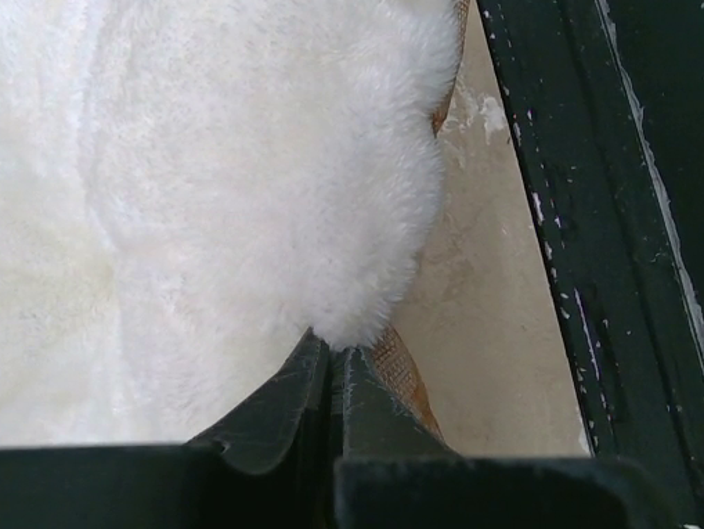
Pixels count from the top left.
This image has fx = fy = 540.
<question>If you measured straight from the spot at (595,151) to the spot at (692,521) with a ruler, what would you get? Reply in plain English.</question>
<answer>Straight-line distance, the spot at (595,151) to the spot at (692,521): 7.5 in.</answer>
<question>If you measured straight from the spot at (56,9) to the spot at (349,183) with a ruler, what would you get? Reply in plain English.</question>
<answer>Straight-line distance, the spot at (56,9) to the spot at (349,183): 6.0 in.</answer>
<question>If you measured straight from the spot at (221,17) to the spot at (488,510) with a ruler, what would you get? Reply in plain English.</question>
<answer>Straight-line distance, the spot at (221,17) to the spot at (488,510): 6.2 in.</answer>
<question>Can you tell how far the spot at (221,17) is from the camera? Use a full sentence.</question>
<answer>As far as I can tell, the spot at (221,17) is 6.1 in from the camera.</answer>
